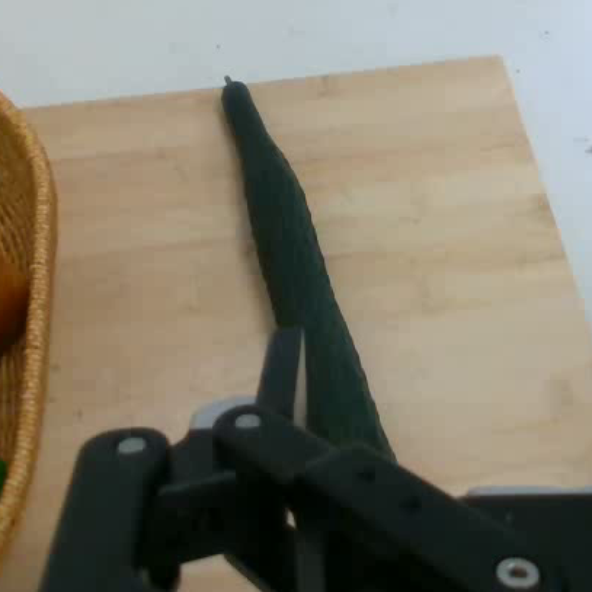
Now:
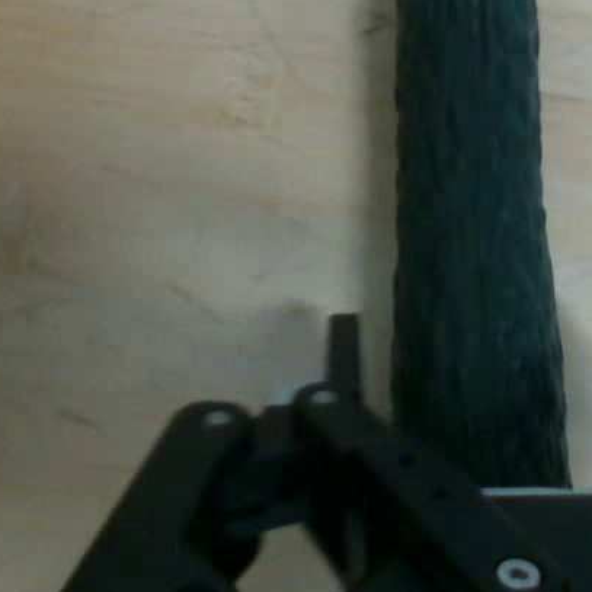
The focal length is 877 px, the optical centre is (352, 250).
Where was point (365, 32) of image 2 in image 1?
[245, 255]
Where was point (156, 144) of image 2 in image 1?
[165, 331]
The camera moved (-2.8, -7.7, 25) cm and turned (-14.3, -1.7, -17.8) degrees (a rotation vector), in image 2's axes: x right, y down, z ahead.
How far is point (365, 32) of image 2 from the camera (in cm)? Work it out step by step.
In image 1: (245, 255)
Lens distortion: small
With the camera's turn undone = (245, 255) rotated by (14.3, 1.7, 17.8) degrees = (306, 5)
Disparity in x = 306 - 365 = -59 px
Pixels from centre = 306 - 352 = -46 px
Depth = (focal length * move right - pixels from centre * move ahead) / disparity = (877 * (-2.8) - (-46) * 25) / (-59) = (-2455.6 - (-1150)) / (-59) = -1305.6 / (-59) = 22.1 cm
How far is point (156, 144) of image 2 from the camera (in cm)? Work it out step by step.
In image 1: (165, 331)
Lens distortion: small
With the camera's turn undone = (165, 331) rotated by (14.3, 1.7, 17.8) degrees = (207, 56)
Disparity in y = 56 - 144 = -88 px
Pixels from centre = 56 - 250 = -194 px
Depth = (focal length * move down - pixels from centre * move ahead) / disparity = (877 * (-7.7) - (-194) * 25) / (-88) = (-6752.9 - (-4850)) / (-88) = -1902.9 / (-88) = 21.6 cm
